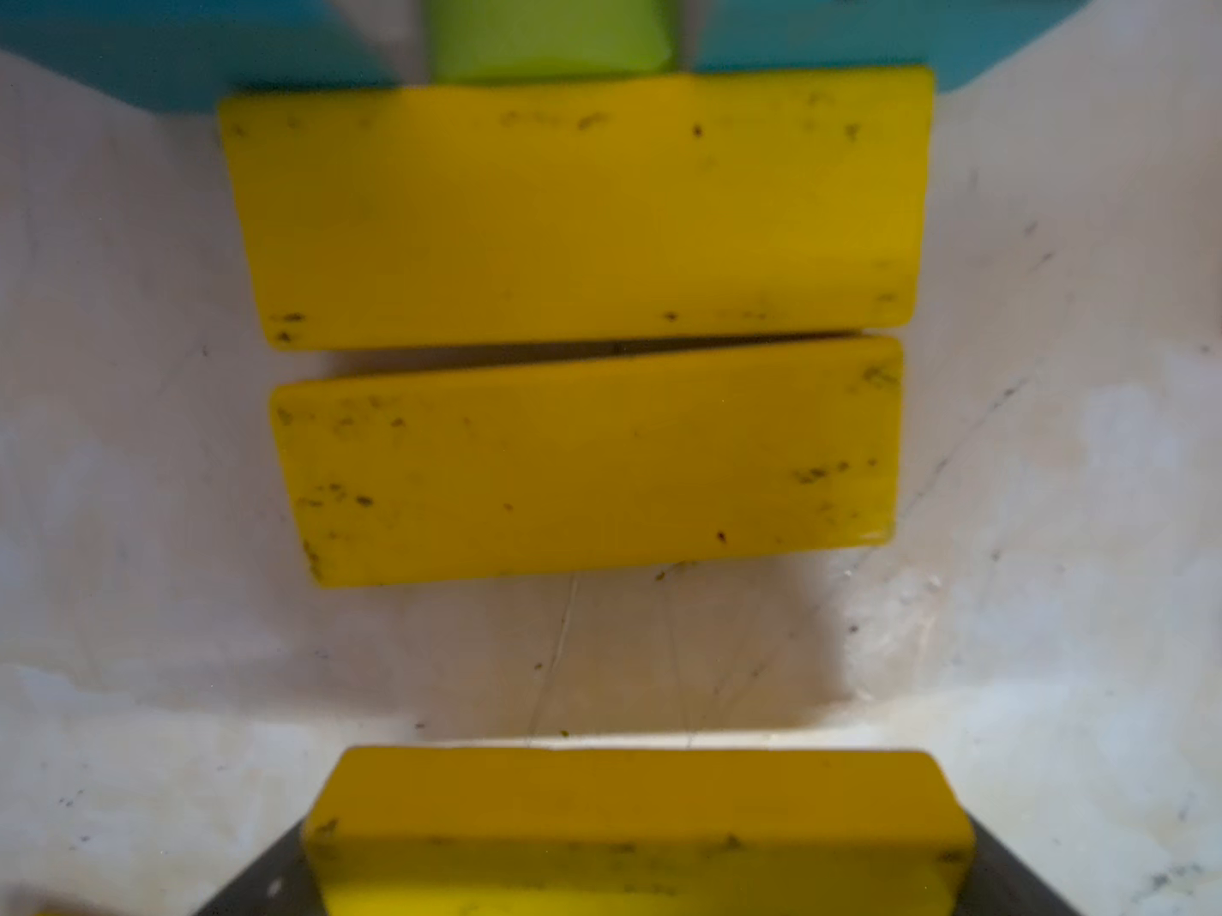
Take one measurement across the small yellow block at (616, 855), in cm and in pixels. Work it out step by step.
Real size ≈ 9.0 cm
Edge pixels: (307, 853), (970, 859)
Size in the image = √((970 - 307)² + (859 - 853)²) = 663 px
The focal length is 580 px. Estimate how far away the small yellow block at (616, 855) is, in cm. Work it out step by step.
Depth = focal length × real size / size in the image = 580 × 9.0 / 663 = 7.9 cm
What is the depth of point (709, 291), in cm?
7.9
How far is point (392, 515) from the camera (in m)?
0.087
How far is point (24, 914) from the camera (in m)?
0.127
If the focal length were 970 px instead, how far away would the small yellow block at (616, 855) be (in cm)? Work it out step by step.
Depth = focal length × real size / size in the image = 970 × 9.0 / 663 = 13.2 cm
